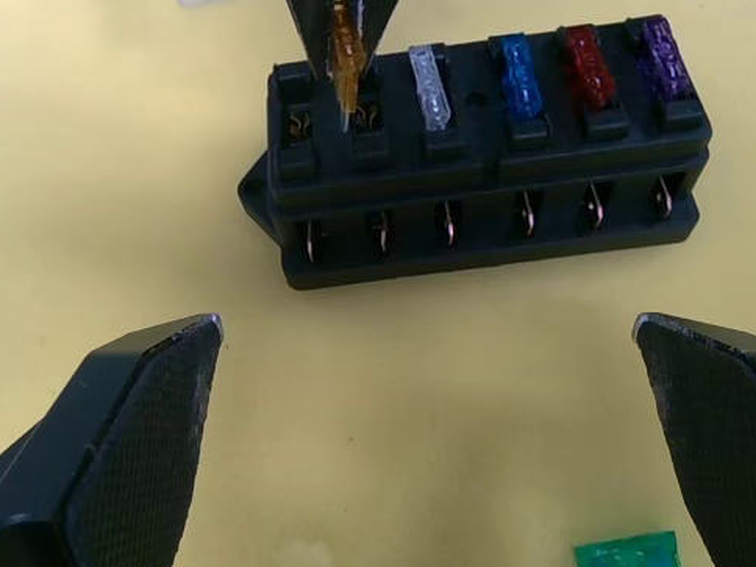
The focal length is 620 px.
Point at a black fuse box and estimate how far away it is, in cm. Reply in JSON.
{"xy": [388, 197], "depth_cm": 12.9}
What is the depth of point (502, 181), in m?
0.129
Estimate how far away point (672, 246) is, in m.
0.148
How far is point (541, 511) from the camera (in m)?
0.119
